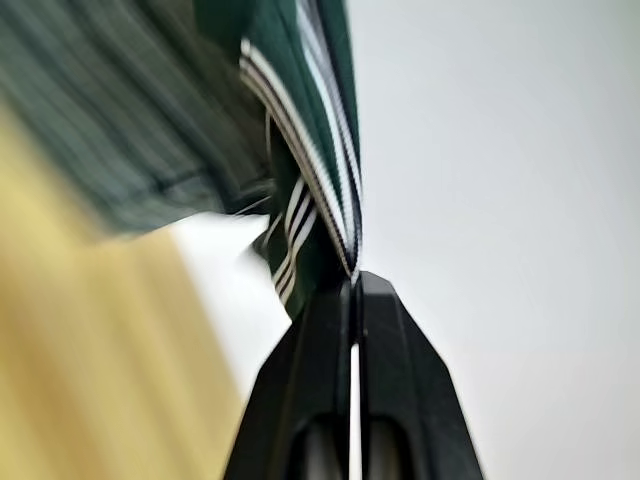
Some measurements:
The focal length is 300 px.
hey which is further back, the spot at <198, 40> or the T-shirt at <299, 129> the spot at <198, 40>
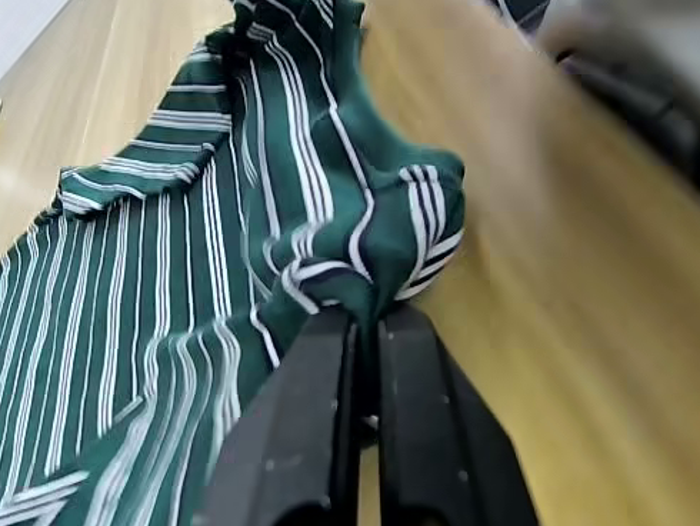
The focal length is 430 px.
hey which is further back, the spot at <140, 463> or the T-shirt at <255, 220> the T-shirt at <255, 220>
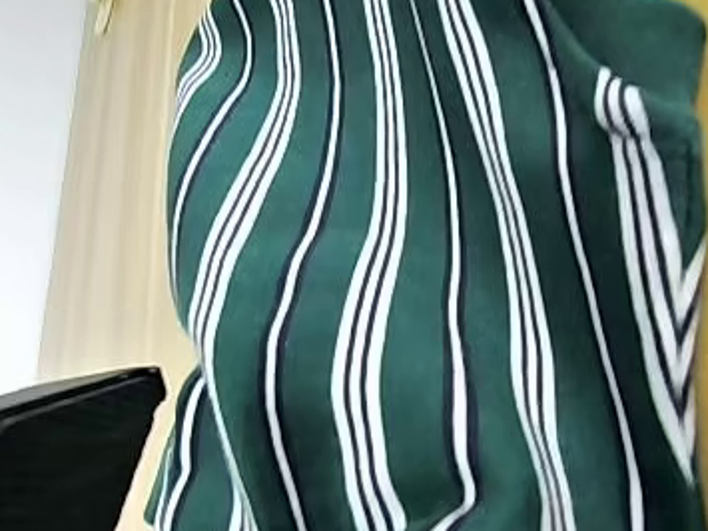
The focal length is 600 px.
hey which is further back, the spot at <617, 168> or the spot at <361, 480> the spot at <361, 480>
